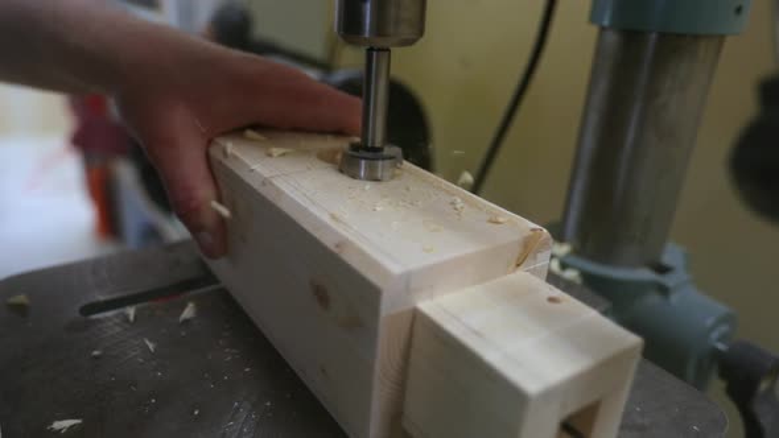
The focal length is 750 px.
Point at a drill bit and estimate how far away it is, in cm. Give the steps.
Location: (375, 99)
Edges: (372, 151), (378, 49)
Size in the image = sqrt((378 - 372)**2 + (151 - 49)**2) = 102 px
Real size ~ 5.8 cm
Depth = focal length * real size / size in the image = 750 * 5.8 / 102 = 42.6 cm
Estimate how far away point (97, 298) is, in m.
0.51
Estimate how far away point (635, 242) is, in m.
0.57
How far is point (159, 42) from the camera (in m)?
0.49
